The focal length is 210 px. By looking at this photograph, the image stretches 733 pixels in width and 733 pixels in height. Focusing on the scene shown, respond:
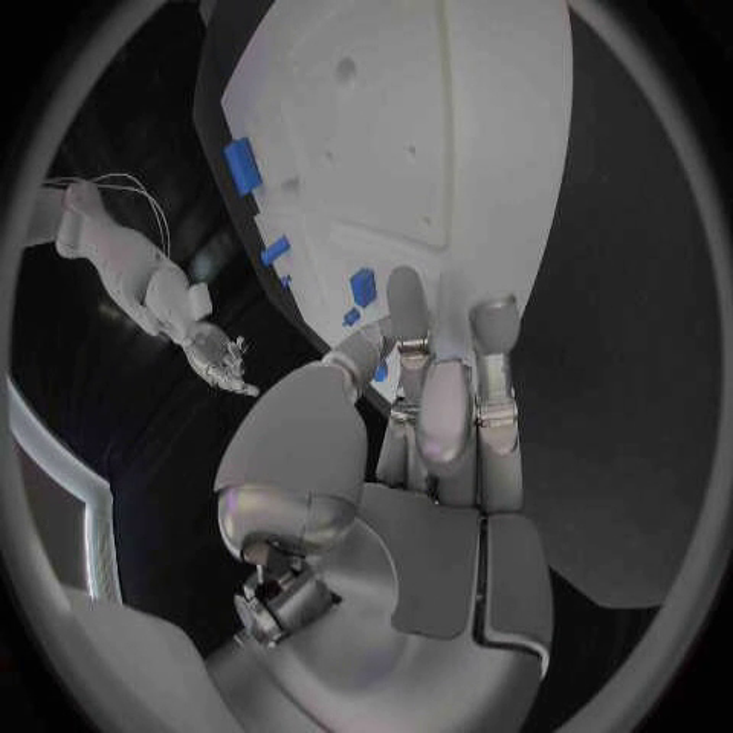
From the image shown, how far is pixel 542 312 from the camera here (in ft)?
0.31

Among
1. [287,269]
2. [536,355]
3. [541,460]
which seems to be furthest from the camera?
[287,269]

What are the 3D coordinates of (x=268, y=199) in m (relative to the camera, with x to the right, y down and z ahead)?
(-0.140, -0.186, 0.230)

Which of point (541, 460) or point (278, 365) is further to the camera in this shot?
point (278, 365)

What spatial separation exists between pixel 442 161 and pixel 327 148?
90 millimetres

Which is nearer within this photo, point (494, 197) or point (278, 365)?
point (494, 197)

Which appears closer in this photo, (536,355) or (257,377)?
(536,355)

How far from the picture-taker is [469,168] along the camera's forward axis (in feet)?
0.26

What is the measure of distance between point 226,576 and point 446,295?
104.8 cm

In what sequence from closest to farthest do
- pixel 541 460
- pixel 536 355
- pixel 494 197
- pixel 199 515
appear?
pixel 494 197 < pixel 536 355 < pixel 541 460 < pixel 199 515

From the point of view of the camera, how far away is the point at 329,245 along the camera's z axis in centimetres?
19.9

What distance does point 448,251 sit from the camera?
0.12 metres

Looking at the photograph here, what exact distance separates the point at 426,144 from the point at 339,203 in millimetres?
86

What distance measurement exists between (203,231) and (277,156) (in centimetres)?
110.7

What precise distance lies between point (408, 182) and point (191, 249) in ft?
3.98

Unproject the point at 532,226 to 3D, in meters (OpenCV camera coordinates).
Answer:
(0.076, -0.055, 0.074)

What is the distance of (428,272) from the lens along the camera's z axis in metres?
0.13

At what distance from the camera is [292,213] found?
0.21 meters

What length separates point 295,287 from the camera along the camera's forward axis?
0.32m

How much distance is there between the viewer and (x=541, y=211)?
2.61 inches

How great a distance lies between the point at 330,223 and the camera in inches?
6.93

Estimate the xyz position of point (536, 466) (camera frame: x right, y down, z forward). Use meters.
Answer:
(0.167, 0.078, 0.165)

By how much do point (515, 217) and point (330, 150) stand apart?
12.5cm
